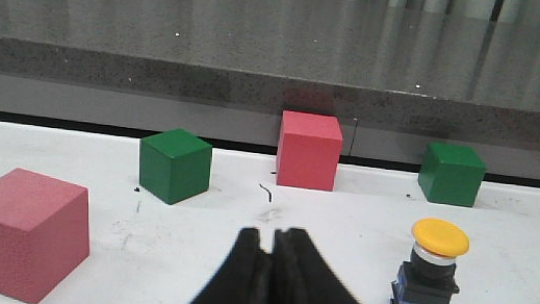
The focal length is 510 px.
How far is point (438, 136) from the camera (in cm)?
57.7
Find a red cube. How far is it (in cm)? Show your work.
Pixel: (20, 228)
Edges: (0, 292), (36, 174)
Span in the image = sqrt((36 - 0)^2 + (292 - 174)^2) = 123 px
Real span ≈ 8.2 cm
Distance from the camera = focal length * real span / span in the image = 510 * 8.2 / 123 = 34.0 cm
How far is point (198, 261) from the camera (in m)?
0.40
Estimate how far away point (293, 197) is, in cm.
50.7
